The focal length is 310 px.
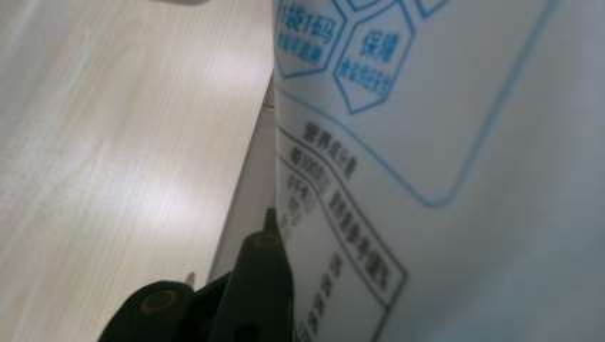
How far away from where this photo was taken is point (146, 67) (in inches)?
8.18

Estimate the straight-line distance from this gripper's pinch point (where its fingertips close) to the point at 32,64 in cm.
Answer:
13.4

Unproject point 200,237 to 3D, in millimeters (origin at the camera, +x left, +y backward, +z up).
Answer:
(129, -394, -85)

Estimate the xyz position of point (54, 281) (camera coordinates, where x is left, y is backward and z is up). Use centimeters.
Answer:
(13.6, -17.0, -6.1)

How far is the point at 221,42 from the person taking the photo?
1.067ft

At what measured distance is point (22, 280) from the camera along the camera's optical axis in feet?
0.488

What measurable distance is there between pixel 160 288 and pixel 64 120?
0.127 metres

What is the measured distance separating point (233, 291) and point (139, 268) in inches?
9.32

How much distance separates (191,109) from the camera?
29.2 centimetres

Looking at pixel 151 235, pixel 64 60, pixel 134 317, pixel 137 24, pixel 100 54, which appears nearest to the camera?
pixel 134 317

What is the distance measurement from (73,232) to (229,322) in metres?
0.162

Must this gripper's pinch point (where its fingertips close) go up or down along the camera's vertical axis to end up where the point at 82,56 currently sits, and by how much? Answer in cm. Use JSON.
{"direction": "up", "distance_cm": 6.4}

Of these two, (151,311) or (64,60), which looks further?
(64,60)

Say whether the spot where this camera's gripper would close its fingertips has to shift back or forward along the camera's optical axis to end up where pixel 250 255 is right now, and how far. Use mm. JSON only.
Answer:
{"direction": "back", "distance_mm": 34}

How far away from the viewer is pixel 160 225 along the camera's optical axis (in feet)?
0.931

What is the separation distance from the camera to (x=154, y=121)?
0.234 metres

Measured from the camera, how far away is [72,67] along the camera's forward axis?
0.150 metres

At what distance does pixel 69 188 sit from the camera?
0.540 feet

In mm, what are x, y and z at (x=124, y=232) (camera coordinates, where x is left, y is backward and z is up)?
(131, -229, -46)

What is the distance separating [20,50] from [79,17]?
0.035m

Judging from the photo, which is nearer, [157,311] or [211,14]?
[157,311]

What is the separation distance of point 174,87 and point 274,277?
224mm

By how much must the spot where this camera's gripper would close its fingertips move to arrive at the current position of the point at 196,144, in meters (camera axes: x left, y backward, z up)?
(0.118, -0.209, 0.034)

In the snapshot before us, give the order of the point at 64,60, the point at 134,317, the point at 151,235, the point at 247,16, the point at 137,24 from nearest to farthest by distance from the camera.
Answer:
the point at 134,317 < the point at 64,60 < the point at 137,24 < the point at 151,235 < the point at 247,16

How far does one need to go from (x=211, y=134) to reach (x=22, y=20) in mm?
238

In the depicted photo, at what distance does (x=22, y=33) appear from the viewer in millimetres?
123
